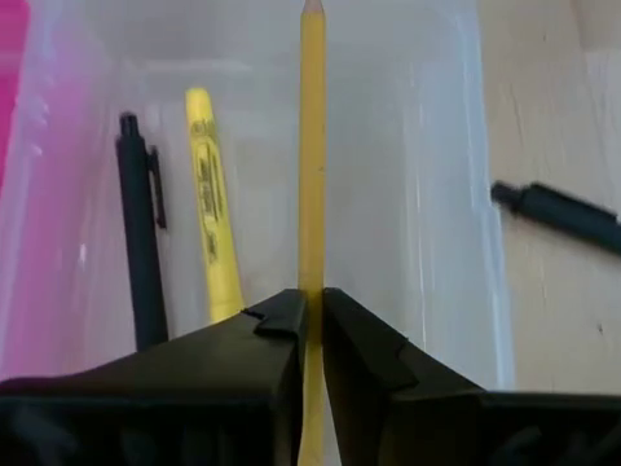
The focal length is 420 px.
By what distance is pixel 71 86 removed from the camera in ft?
0.426

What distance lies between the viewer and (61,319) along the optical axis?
127mm

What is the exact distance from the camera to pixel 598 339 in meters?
0.144

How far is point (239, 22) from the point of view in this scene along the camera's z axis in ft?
0.452

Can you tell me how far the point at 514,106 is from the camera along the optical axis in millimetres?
161

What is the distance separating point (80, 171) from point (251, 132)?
6.1cm

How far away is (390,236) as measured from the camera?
14.7 centimetres

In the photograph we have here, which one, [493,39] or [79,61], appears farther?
[493,39]

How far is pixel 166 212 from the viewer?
0.144 meters

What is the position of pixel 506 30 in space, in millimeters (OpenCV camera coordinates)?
(75, -78, 168)

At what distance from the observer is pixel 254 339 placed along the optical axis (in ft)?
0.221

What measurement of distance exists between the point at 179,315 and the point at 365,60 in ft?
0.364

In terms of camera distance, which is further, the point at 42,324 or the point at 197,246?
the point at 197,246

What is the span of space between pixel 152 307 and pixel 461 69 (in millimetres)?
124

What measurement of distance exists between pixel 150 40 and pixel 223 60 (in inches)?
1.02

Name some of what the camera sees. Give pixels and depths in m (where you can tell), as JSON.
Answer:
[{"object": "box", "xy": [463, 194], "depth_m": 0.153}, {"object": "yellow pencil", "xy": [311, 154]}]

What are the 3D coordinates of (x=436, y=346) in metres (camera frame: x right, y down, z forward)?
(0.041, 0.037, 0.141)

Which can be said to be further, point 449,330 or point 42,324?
point 449,330
